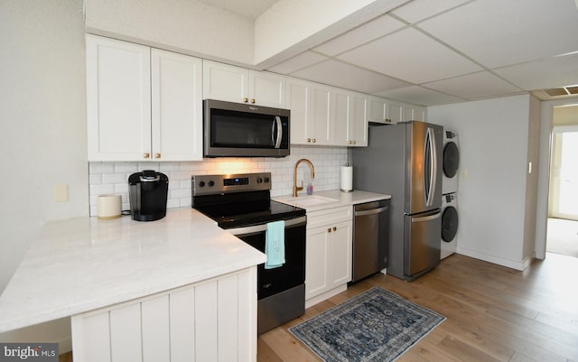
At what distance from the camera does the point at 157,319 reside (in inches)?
43.1

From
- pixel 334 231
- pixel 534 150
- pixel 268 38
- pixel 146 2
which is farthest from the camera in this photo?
pixel 534 150

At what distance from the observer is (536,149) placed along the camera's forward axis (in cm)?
379

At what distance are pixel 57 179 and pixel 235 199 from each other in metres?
1.30

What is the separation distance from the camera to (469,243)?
4.02 metres

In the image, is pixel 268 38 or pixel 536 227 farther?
pixel 536 227

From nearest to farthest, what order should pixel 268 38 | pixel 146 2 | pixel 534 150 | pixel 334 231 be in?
pixel 146 2 < pixel 268 38 < pixel 334 231 < pixel 534 150

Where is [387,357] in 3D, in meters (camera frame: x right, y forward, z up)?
(0.69, 1.97, -1.23)

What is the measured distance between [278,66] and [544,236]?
4284 mm

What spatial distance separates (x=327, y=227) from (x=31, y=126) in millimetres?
2333

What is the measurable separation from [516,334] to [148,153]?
10.3 ft

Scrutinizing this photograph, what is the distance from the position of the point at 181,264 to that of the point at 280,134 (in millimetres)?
1586

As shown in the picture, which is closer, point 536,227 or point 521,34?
point 521,34

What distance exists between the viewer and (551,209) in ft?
21.4

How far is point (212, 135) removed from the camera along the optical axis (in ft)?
7.18

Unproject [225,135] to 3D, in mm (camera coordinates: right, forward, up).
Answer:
(-508, 2262, 360)

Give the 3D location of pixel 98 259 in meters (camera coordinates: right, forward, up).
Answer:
(-0.83, 1.24, -0.34)

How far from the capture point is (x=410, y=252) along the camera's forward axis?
3154mm

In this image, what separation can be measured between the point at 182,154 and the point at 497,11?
2.14 metres

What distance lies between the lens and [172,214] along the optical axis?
7.04 ft

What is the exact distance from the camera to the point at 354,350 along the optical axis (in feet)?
6.68

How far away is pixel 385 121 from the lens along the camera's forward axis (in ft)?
11.9

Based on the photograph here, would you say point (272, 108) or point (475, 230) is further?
point (475, 230)
